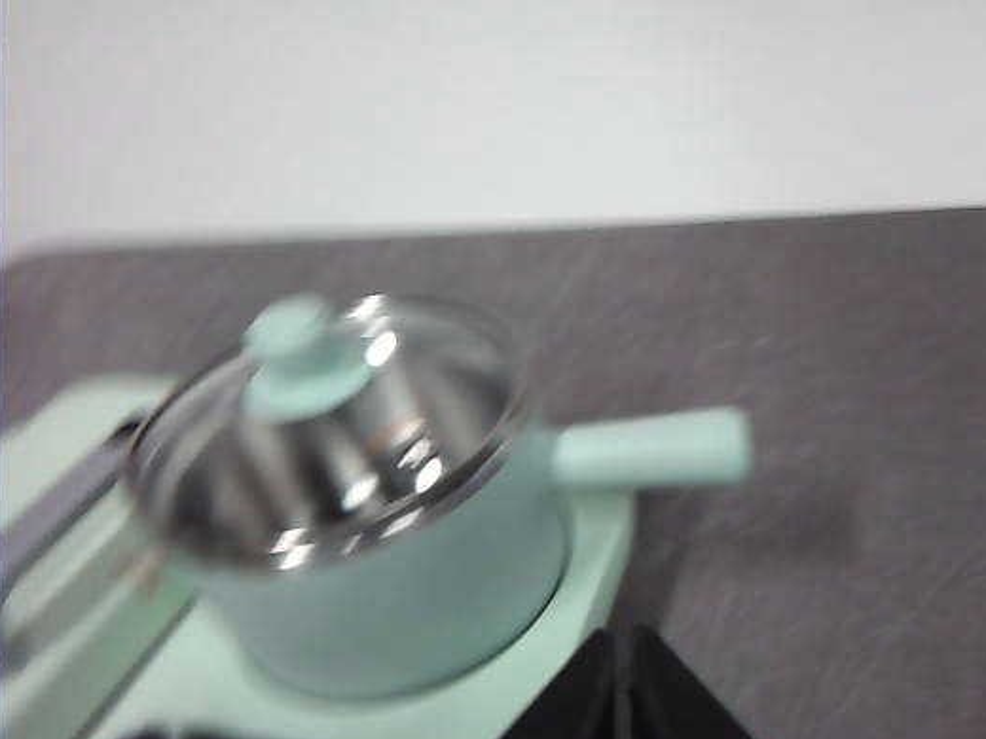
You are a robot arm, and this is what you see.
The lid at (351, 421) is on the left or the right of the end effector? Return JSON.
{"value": "left"}
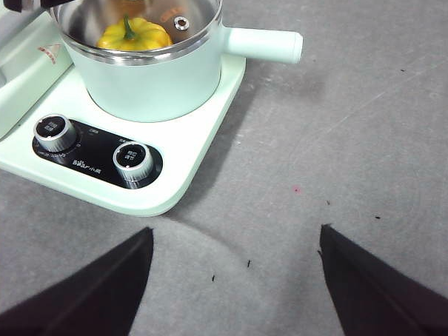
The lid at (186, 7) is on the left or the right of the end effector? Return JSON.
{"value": "left"}
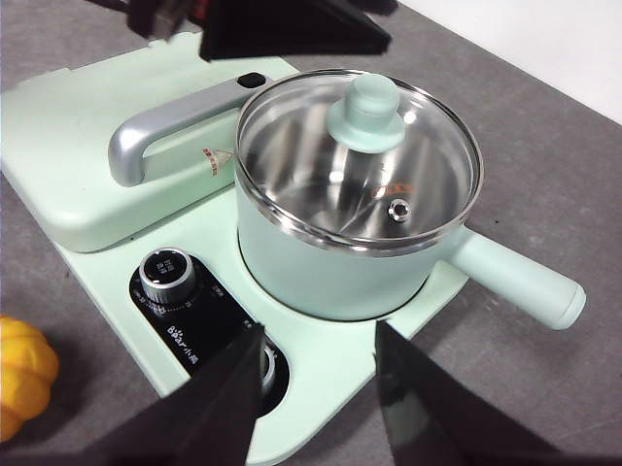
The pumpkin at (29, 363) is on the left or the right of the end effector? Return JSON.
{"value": "left"}
